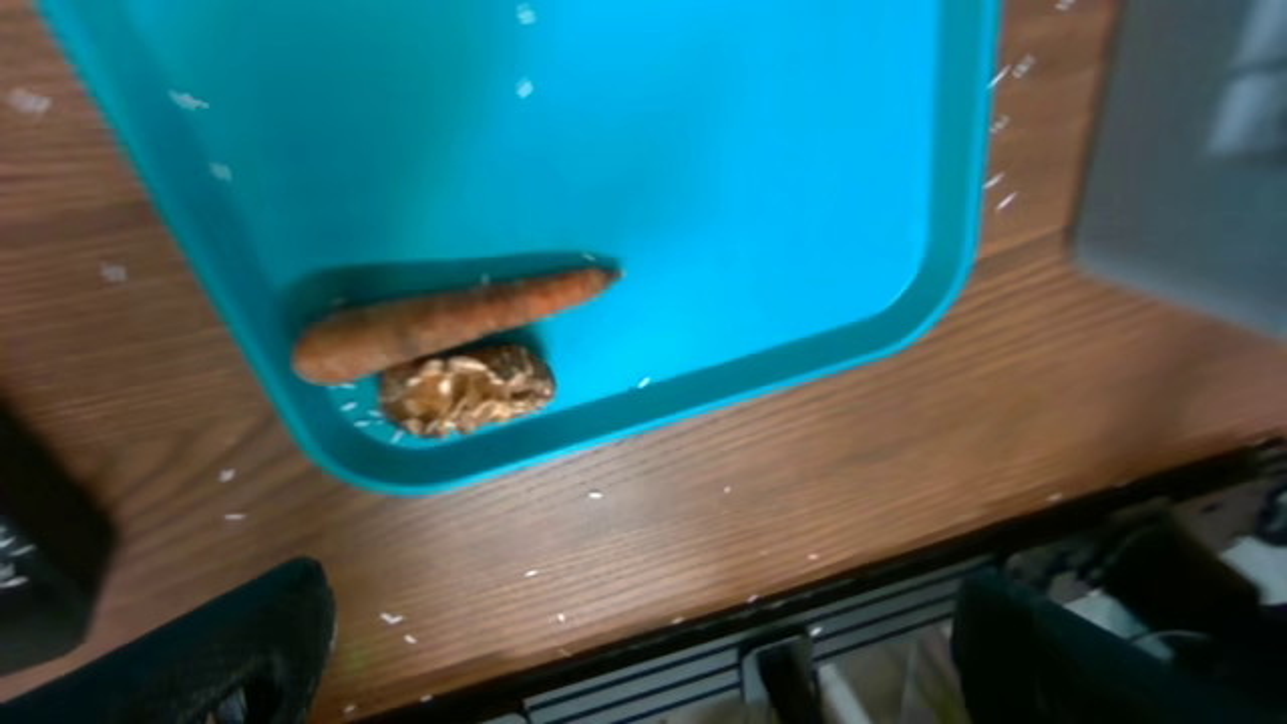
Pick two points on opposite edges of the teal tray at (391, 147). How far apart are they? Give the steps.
Real size: about 31.3 cm
Edges: (181, 247), (974, 247)
Size in pixels = 974 - 181 = 793 px
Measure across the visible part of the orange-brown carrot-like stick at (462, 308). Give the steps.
Real size: about 11.5 cm
Edges: (292, 363), (590, 267)
Size in pixels = sqrt((590 - 292)^2 + (363 - 267)^2) = 313 px
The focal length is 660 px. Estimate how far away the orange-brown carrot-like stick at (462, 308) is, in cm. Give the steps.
Depth = focal length * real size / size in pixels = 660 * 11.5 / 313 = 24.2 cm
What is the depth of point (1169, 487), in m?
0.436
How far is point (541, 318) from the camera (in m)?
0.260
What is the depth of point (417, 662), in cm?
35.9
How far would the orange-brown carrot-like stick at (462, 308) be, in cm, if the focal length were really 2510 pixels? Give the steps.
Depth = focal length * real size / size in pixels = 2510 * 11.5 / 313 = 92.2 cm
